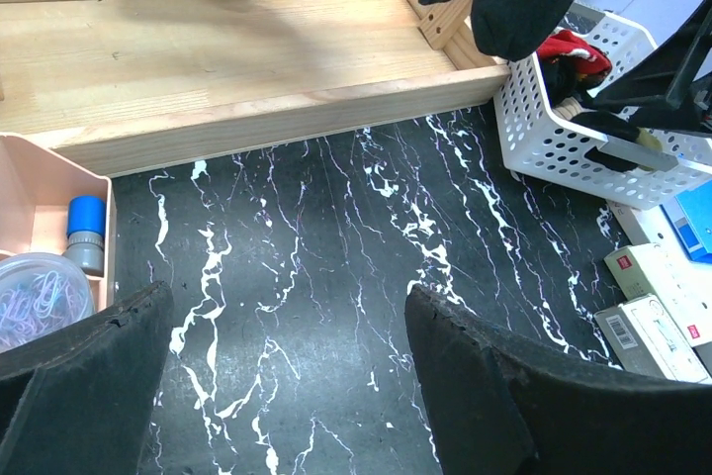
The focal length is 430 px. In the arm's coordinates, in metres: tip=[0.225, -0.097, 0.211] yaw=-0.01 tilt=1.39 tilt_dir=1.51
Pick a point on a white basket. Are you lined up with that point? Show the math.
White basket: pixel (545, 143)
Going straight down, the gripper lands at: (220, 390)
Error right in the image ≈ 0.304 m
Error up in the image ≈ 0.246 m
Image right, in the arm's axes = (cos(yaw), sin(yaw)) = (cos(-0.01), sin(-0.01)) = (1.000, -0.010)
Image up, in the arm's axes = (-sin(yaw), cos(yaw)) = (0.010, 1.000)
Move = error right * image right + error up * image up = 0.304 * (1.000, -0.010) + 0.246 * (0.010, 1.000) = (0.306, 0.243) m
New position = tip + move = (0.225, -0.097) + (0.306, 0.243) = (0.531, 0.146) m
Length of the move = sqrt(0.306^2 + 0.243^2) = 0.391 m
Lined up (within 0.02 m)? 0.391 >= 0.02, so no
